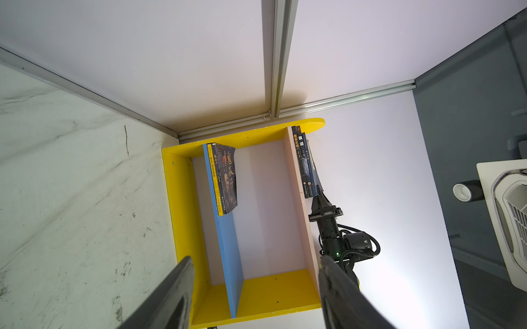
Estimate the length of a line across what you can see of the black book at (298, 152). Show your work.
Real span ≈ 20.7 cm
Edges: (293, 126), (307, 197)
Span in the image = sqrt((307 - 293)^2 + (197 - 126)^2) = 72 px
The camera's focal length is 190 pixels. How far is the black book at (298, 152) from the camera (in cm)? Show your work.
Depth = focal length * real span / span in the image = 190 * 20.7 / 72 = 54.6 cm
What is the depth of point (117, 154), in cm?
40.7
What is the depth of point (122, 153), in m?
0.418
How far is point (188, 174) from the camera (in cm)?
72.3
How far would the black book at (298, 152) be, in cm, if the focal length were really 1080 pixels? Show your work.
Depth = focal length * real span / span in the image = 1080 * 20.7 / 72 = 310.5 cm
